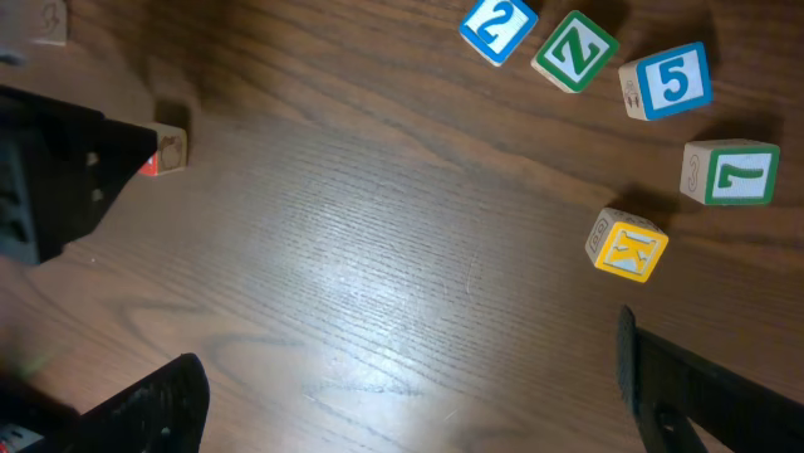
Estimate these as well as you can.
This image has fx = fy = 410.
How far left/right must the TCP travel to sit in line with the cube at (730, 167)? Reply in plain English.
Approximately 6.6 in right.

how much distance between gripper fingers and the block at (626, 243)
Reply in plain English.
About 7.3 in.

What's the vertical misalignment between the gripper heading and the cube at (730, 167), seen in the wrist cam? Reply in plain English.
Should be 0.5 in up.

